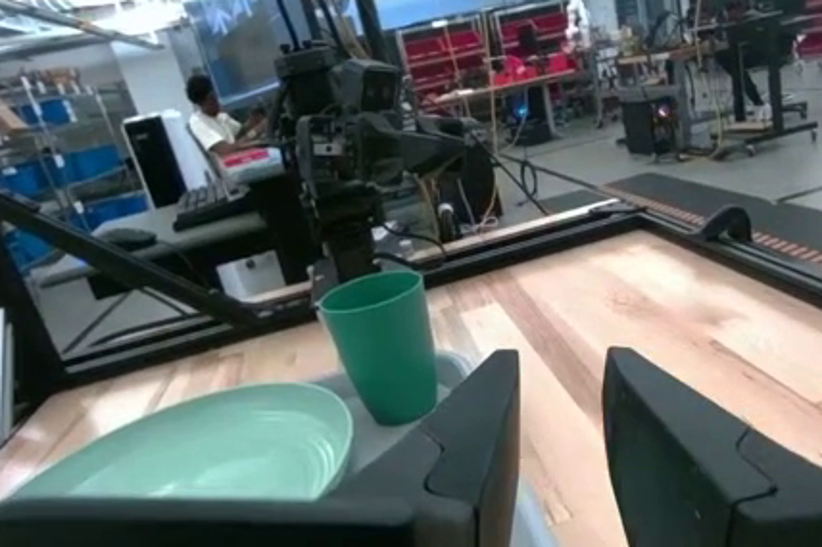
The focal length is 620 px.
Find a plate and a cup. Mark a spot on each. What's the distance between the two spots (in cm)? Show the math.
Plate: pixel (250, 442), depth ≈ 49.6 cm
Cup: pixel (390, 315), depth ≈ 45.0 cm
Offset across the image ≈ 16.1 cm
Depth offset = 49.6 - 45.0 = 4.6 cm
Straight-line distance = √(offset across the image² + depth offset²) = √(16.1² + 4.6²) = 16.7 cm
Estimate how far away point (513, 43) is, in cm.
558.6
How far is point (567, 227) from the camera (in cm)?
90.5
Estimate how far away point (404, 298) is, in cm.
45.3
